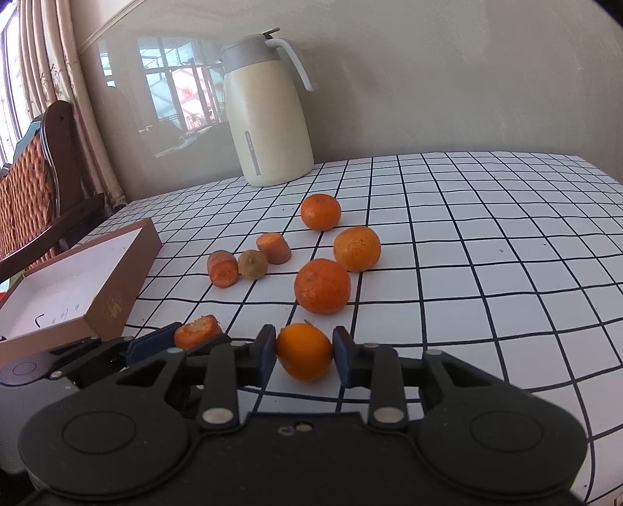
With two side-by-side cameras at this spot, which would have the bigger pixel offset between views: the cream thermos jug at (x=263, y=104) or the bright orange at (x=323, y=283)?
the bright orange
If the image were displayed upside down on a monitor, which of the bright orange at (x=323, y=283) or the cream thermos jug at (x=263, y=104) would a viewer see further down the screen?
the cream thermos jug
If the photo is trimmed a little at a time from the bottom, which of the small brown kiwi at (x=252, y=262) or the cream thermos jug at (x=263, y=104) gets cut off first?
the small brown kiwi
First claim: the cream thermos jug at (x=263, y=104) is nearer the camera than the bright orange at (x=323, y=283). Second claim: the bright orange at (x=323, y=283) is nearer the camera than the cream thermos jug at (x=263, y=104). Which is true, the second claim or the first claim?
the second claim
